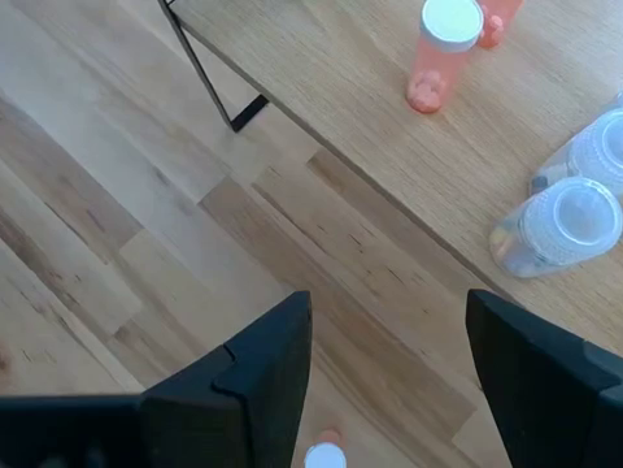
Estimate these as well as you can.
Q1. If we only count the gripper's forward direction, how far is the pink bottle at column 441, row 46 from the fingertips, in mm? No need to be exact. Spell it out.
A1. Ninety-eight millimetres.

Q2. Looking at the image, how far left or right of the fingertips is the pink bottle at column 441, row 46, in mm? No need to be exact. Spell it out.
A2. Twenty-six millimetres to the right.

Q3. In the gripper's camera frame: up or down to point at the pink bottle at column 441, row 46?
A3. Up.

